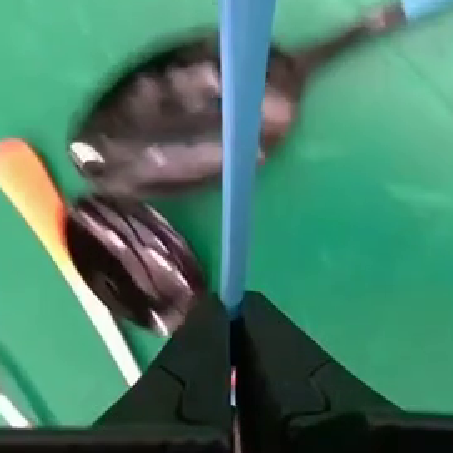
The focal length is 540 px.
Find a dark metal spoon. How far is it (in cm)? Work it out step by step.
Location: (134, 258)
Edges: (97, 294), (168, 224)
Size in pixels = √((168 − 97)² + (294 − 224)²) = 100 px
Real size ≈ 3.2 cm
Depth = focal length × real size / size in pixels = 540 × 3.2 / 100 = 17.3 cm
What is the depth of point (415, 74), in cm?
14.3
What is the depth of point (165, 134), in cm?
15.1
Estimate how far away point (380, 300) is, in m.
0.154
